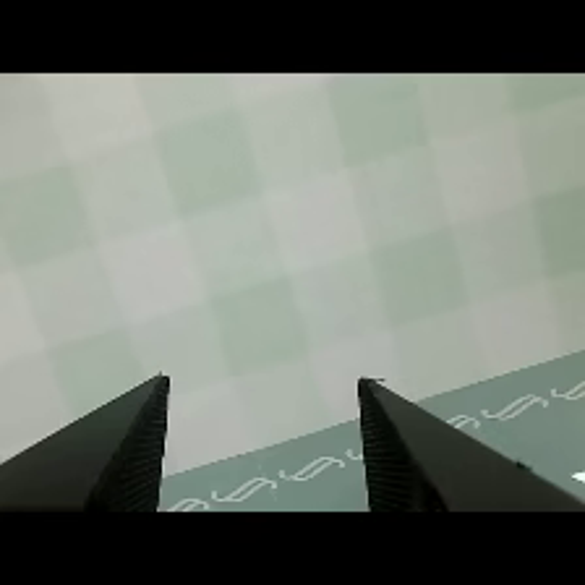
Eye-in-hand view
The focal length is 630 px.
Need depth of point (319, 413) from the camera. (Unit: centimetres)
30.5 cm
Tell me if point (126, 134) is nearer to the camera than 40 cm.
yes
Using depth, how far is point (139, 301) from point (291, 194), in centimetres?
8.5 cm
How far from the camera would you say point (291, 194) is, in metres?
0.284 m
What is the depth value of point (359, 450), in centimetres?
30.9 cm
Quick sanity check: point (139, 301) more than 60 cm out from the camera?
no
